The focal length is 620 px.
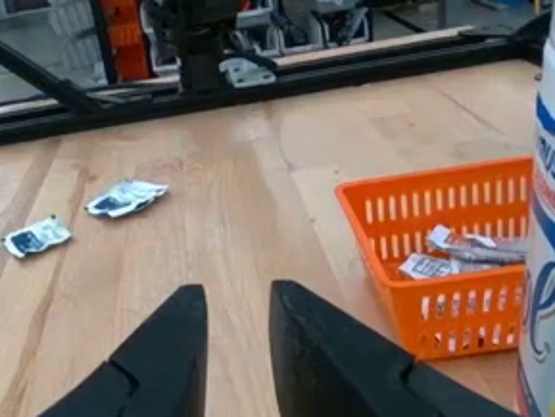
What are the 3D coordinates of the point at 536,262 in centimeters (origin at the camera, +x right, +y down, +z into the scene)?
(5.8, 1.2, 15.5)

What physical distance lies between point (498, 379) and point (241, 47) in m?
0.53

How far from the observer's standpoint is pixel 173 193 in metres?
0.54

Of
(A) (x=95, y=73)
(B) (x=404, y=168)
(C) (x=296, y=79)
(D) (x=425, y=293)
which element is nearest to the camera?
(D) (x=425, y=293)

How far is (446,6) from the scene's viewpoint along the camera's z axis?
2.56m

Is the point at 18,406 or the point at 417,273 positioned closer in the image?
the point at 18,406

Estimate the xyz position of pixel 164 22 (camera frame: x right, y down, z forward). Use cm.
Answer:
(-13.1, -21.4, 69.8)

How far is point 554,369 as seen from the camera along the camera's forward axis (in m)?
0.16

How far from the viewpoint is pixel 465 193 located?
39.2cm

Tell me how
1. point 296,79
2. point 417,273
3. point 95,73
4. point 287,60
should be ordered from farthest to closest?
1. point 95,73
2. point 287,60
3. point 296,79
4. point 417,273

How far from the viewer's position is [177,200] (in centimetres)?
52.5

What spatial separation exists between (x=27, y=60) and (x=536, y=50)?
57.2 cm

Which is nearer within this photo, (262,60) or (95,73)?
(262,60)

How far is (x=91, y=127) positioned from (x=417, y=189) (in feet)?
1.50

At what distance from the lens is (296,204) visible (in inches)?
19.54

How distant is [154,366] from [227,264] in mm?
358

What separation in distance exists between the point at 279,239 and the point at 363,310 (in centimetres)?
9.9

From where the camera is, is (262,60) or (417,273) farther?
(262,60)

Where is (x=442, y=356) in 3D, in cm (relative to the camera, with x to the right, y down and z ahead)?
(7.9, 7.2, 32.3)

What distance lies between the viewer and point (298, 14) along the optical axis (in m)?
2.36

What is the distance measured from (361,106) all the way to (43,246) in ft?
1.21

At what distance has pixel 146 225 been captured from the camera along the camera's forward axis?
1.610 ft

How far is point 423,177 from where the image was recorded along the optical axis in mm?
388
